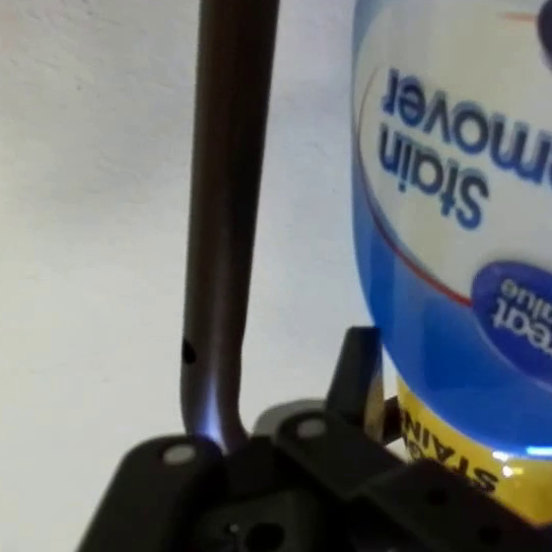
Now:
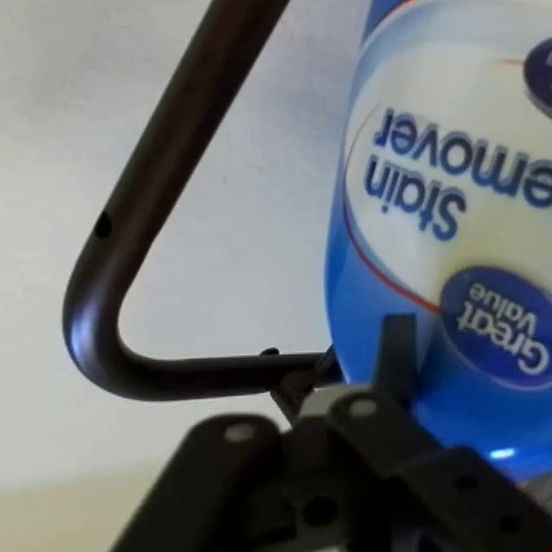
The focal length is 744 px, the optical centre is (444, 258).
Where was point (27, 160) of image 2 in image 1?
[155, 241]
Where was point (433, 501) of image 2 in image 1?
on the gripper
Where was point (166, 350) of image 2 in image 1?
hidden
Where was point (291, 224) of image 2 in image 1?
hidden
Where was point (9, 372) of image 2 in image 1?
hidden
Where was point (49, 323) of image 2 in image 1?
hidden
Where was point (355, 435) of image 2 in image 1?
on the gripper
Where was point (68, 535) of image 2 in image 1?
hidden
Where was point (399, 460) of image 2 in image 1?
on the gripper
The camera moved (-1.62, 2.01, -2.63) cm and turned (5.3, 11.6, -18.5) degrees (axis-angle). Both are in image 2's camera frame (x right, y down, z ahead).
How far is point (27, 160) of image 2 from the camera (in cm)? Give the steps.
In image 1: (155, 241)
Lens distortion: small
Without the rotation = (155, 241) rotated by (-5.3, -11.6, 18.5) degrees = (-20, 185)
Disparity in x = -20 − 27 = -47 px
Pixels from centre = -20 − 444 = -464 px
Depth = (focal length × move right − pixels from centre × move ahead) / disparity = (744 × (-1.62) − (-464) × (-2.63)) / (-47) = (-1205.28 − 1220.32) / (-47) = -2425.6 / (-47) = 51.6 cm
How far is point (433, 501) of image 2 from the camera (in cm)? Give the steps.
In image 1: it moves with the camera, so can't triangulate
Depth by eye ≈ 9.0 cm
